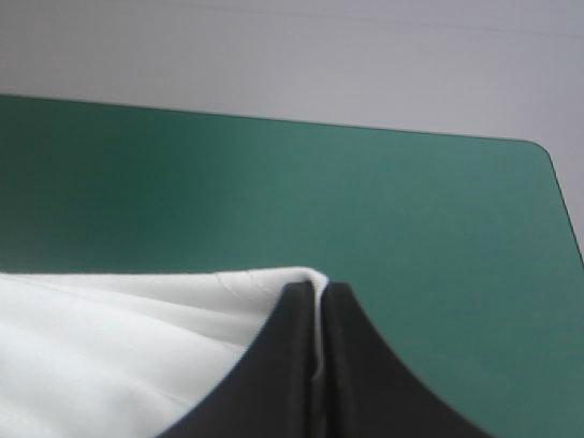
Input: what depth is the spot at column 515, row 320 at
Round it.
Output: about 60 centimetres
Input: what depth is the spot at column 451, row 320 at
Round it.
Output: about 59 centimetres
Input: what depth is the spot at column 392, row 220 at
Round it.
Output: about 68 centimetres
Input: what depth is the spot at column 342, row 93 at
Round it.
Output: about 84 centimetres
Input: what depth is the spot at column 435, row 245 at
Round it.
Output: about 66 centimetres
